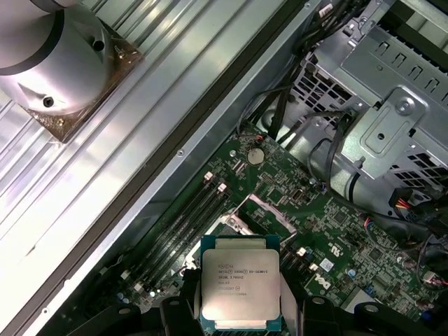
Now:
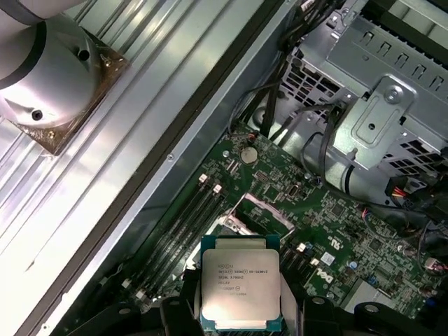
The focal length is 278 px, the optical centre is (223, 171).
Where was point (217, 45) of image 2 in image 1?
[231, 44]
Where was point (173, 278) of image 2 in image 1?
[172, 273]
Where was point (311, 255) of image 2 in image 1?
[311, 260]
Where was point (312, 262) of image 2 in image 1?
[311, 267]
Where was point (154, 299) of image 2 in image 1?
[151, 293]
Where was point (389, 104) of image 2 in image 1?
[400, 115]
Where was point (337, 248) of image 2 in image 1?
[337, 255]
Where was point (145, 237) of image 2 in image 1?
[146, 230]
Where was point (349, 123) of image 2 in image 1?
[359, 132]
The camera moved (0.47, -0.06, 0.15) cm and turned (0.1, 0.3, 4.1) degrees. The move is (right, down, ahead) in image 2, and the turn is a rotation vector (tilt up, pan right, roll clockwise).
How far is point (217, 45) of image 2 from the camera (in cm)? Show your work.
Match in image 1: (231, 44)
Lens distortion: small
Without the rotation = (231, 44) rotated by (-0.1, -0.3, -4.1) degrees = (220, 44)
Disparity in x = 220 - 217 = 3 px, too small to triangulate
Estimated depth: about 35.9 cm
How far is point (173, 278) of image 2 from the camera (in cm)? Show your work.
Match in image 1: (172, 273)
Lens distortion: small
Without the rotation = (172, 273) rotated by (-0.1, -0.3, -4.1) degrees = (178, 277)
Disparity in x = 178 - 173 = 5 px, too small to triangulate
Estimated depth: about 32.3 cm
